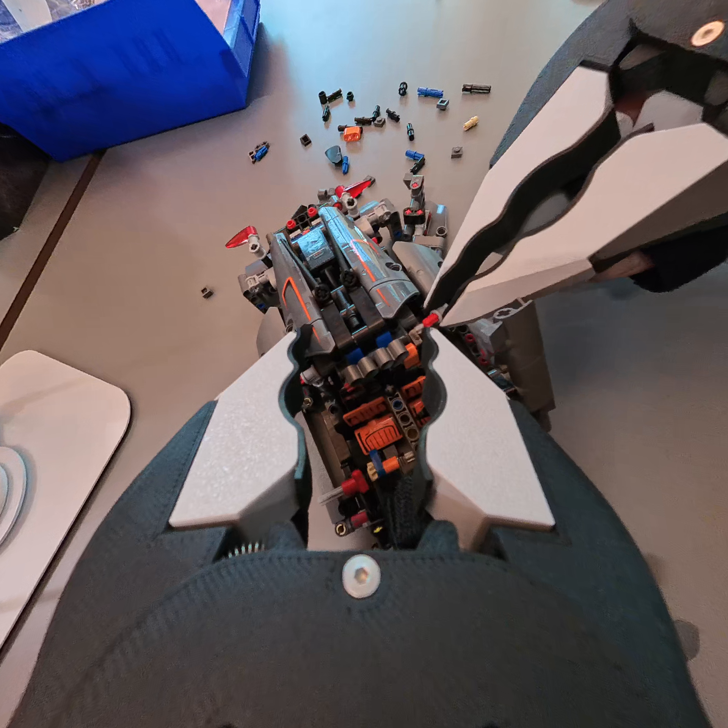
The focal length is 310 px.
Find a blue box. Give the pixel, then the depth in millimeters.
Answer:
[118, 79], 305 millimeters

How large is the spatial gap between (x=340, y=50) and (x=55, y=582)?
0.537 meters

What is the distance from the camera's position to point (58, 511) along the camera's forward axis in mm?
211

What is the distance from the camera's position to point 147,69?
29.8 centimetres

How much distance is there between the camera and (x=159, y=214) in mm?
307

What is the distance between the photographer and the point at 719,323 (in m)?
0.167

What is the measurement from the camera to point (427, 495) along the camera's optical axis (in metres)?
0.072

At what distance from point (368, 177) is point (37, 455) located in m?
0.339

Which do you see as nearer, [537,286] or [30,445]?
[537,286]

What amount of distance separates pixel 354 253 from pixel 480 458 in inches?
4.98

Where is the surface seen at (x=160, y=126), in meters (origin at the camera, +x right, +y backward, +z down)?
(-0.233, -0.351, -0.273)

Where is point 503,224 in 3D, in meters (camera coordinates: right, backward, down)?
(0.058, -0.126, -0.058)

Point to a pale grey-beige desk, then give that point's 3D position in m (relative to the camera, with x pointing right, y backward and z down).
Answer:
[645, 478], at (0.139, -0.151, 0.056)

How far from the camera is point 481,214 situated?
0.428 feet

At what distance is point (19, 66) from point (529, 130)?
469 millimetres

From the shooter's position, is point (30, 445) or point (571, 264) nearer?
point (571, 264)

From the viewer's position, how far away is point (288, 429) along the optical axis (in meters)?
0.081

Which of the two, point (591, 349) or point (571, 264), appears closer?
point (571, 264)

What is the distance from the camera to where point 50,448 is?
0.760 ft
